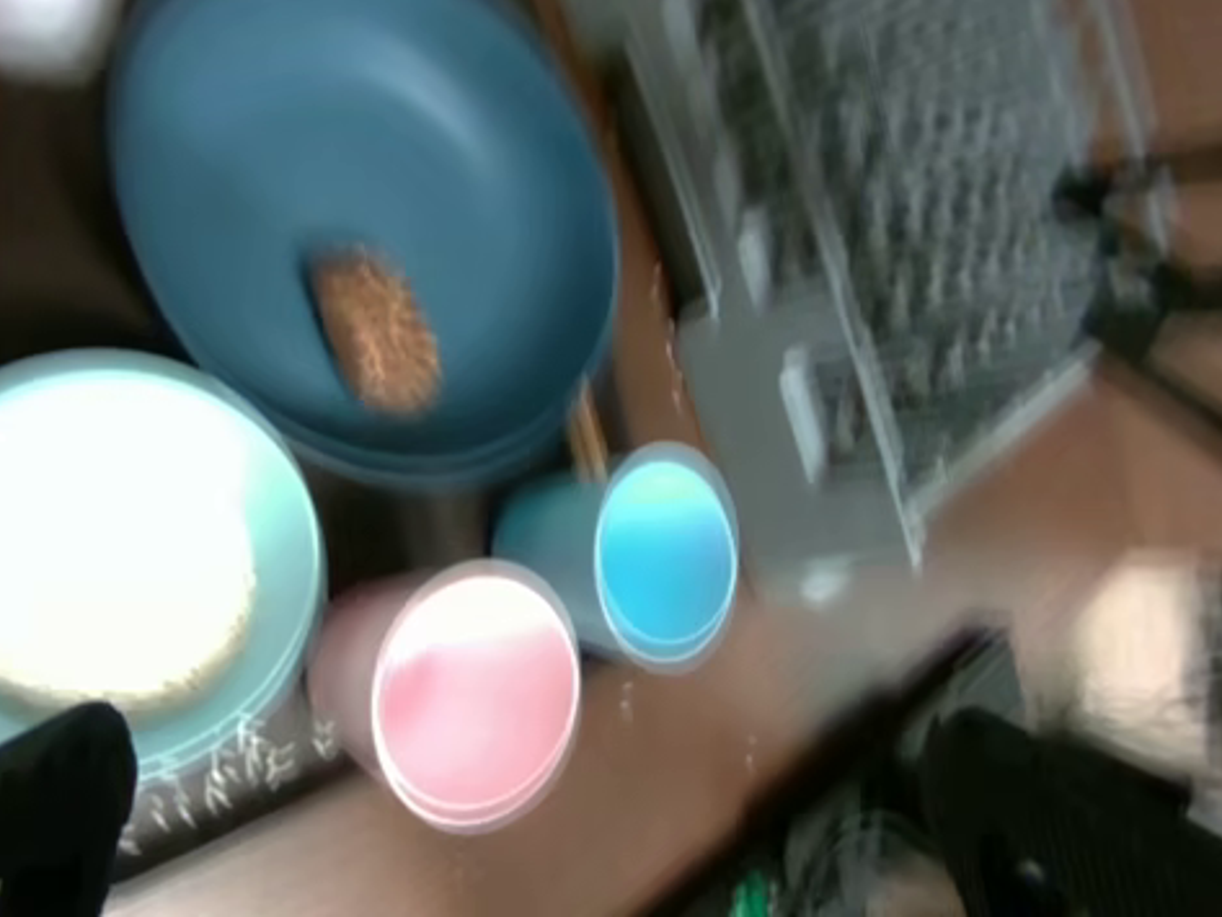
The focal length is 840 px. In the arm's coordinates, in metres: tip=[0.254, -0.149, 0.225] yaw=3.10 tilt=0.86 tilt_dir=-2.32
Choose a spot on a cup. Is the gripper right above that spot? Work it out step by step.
Cup: at (445, 662)
Spot straight below the gripper: (115, 641)
Offset right in the image ≈ 0.098 m
Offset up in the image ≈ -0.008 m
Image right, in the arm's axes = (cos(yaw), sin(yaw)) = (cos(3.10), sin(3.10)) = (-0.999, 0.042)
Image up, in the arm's axes = (-sin(yaw), cos(yaw)) = (-0.042, -0.999)
Move = offset right · image right + offset up · image up = 0.098 · (-0.999, 0.042) + (-0.008) · (-0.042, -0.999) = (-0.098, 0.012) m
New position = tip + move = (0.254, -0.149) + (-0.098, 0.012) = (0.156, -0.137) m
Length of the move = √((-0.098)² + 0.012²) = 0.099 m
Lined up (within 0.02 m)? 0.099 ≥ 0.02, so no
